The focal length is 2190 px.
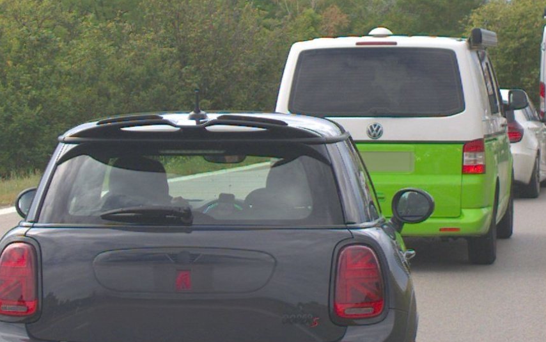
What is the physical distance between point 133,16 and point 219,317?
2122 inches

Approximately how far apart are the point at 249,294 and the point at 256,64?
4453 cm

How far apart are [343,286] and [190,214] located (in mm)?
1904

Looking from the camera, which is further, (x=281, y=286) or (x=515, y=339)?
(x=515, y=339)

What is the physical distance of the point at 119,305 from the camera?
7895 mm

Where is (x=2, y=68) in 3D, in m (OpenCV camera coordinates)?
(-5.83, -2.21, 47.16)

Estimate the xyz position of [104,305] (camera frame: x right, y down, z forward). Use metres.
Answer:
(-0.61, 0.48, 7.92)

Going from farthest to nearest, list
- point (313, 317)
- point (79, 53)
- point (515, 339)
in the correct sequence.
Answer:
point (79, 53) → point (515, 339) → point (313, 317)

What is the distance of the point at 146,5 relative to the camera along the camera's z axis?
2412 inches

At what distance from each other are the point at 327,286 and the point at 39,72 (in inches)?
1558

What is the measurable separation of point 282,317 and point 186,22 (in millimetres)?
45364

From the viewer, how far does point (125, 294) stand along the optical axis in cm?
770

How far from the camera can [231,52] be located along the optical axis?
171 ft

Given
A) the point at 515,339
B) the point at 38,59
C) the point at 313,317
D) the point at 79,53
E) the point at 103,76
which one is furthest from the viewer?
the point at 79,53

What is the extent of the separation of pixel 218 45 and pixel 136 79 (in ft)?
11.7

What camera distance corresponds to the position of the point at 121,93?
48615mm

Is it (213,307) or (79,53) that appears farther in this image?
(79,53)

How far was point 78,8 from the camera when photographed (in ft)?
176

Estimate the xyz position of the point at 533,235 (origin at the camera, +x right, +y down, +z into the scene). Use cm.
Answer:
(260, 63, 2205)

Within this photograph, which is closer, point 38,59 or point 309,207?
point 309,207

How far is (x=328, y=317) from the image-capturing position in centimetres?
782

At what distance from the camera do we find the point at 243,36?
54.2 meters

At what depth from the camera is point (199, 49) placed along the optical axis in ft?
171
